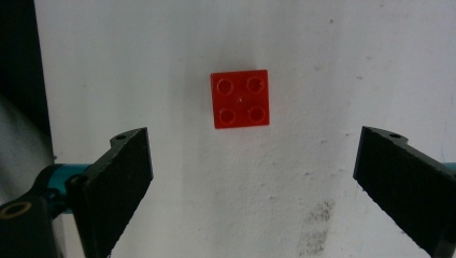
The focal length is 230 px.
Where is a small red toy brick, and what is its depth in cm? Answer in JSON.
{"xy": [240, 98], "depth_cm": 14.8}
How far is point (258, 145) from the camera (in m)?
0.178
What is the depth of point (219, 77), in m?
0.145
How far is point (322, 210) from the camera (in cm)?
19.1
